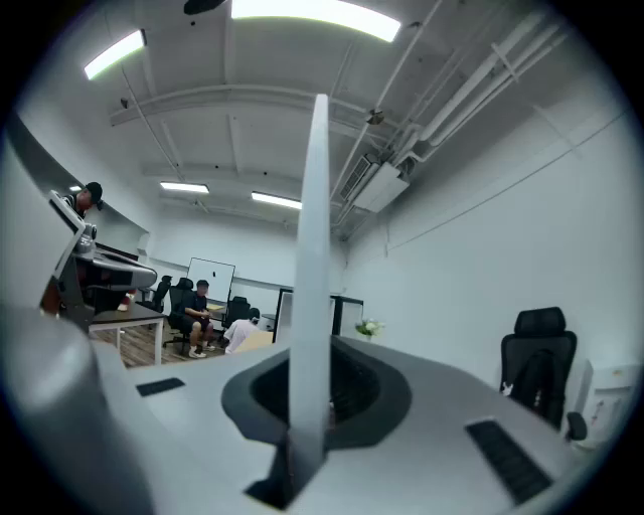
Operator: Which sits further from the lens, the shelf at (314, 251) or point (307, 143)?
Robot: point (307, 143)
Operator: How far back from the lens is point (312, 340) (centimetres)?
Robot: 6.5cm
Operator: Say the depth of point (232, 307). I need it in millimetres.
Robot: 3134mm
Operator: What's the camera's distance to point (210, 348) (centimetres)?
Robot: 211.9cm
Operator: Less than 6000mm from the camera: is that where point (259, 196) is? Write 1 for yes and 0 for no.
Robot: 1
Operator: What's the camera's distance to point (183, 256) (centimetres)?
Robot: 312.5cm
